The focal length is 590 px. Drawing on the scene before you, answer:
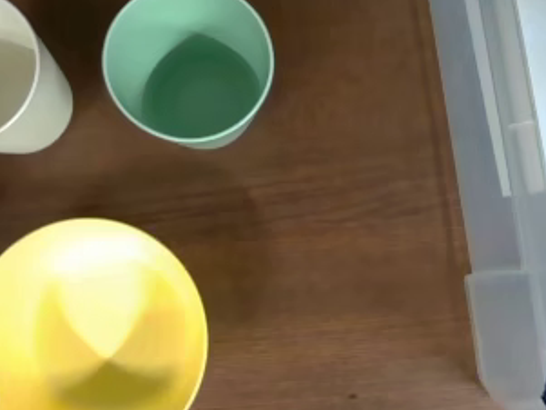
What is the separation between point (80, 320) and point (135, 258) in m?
0.05

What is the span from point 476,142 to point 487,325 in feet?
0.33

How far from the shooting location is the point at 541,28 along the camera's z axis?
34.8 cm

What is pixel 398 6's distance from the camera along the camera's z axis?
35.3 cm

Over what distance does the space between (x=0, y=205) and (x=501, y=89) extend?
0.914 ft

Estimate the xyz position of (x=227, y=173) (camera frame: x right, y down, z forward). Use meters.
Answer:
(-0.026, -0.019, 0.346)

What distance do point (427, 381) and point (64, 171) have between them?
0.24 meters

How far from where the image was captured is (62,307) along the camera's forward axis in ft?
1.10

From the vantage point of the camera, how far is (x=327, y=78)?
350mm

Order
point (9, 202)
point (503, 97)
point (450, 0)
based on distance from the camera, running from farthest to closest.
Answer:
point (9, 202) > point (450, 0) > point (503, 97)

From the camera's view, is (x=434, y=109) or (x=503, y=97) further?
(x=434, y=109)

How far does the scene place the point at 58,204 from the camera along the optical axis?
344 millimetres

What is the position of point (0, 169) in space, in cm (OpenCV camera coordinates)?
(-16.0, -2.1, 34.6)

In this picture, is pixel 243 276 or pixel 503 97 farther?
pixel 243 276

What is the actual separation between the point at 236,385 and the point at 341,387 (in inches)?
2.32

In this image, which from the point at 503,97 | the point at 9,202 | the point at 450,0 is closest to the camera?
the point at 503,97

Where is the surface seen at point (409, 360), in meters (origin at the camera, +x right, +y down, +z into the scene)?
(0.077, 0.087, 0.339)

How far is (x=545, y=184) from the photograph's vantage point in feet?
0.68

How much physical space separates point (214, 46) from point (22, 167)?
13.4 cm

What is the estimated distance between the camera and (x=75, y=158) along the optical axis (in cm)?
34.6

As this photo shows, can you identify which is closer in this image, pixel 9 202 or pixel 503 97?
pixel 503 97

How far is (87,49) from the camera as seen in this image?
35.1cm

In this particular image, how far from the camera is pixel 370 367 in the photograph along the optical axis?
0.34m
